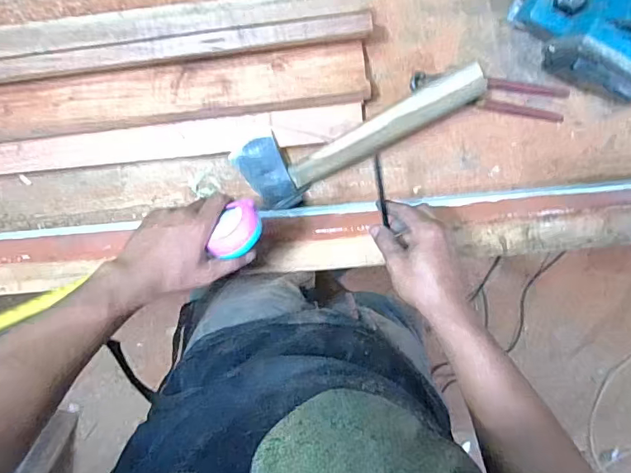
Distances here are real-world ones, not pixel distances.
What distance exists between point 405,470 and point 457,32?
1.926 feet

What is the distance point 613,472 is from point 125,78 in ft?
6.222

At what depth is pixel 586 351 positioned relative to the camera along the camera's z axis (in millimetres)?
1452

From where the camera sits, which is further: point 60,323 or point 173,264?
point 173,264

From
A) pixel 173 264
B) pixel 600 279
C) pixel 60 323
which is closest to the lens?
pixel 60 323

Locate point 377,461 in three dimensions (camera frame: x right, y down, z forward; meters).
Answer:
(0.039, 0.141, 0.300)

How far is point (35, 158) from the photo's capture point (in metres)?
0.718

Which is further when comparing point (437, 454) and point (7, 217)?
point (7, 217)

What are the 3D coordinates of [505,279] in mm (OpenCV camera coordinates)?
(548, 125, 1372)

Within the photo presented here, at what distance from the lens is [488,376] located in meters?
0.437

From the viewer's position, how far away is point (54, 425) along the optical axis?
53.75 inches

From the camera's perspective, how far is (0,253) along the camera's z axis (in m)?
0.715

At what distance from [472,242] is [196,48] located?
0.466 meters

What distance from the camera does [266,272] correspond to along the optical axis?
711 millimetres

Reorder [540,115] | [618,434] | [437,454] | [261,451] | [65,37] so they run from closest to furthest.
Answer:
[261,451], [437,454], [65,37], [540,115], [618,434]

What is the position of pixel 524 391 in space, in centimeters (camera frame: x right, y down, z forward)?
(18.9, 13.9, 42.9)

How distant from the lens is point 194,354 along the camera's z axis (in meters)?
0.507

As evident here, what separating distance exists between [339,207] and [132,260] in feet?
1.031

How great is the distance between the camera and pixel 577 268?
4.469ft

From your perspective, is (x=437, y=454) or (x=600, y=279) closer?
(x=437, y=454)

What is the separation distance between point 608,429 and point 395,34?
1.548 metres

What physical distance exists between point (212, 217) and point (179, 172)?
0.228m

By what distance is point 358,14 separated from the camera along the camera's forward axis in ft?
1.960
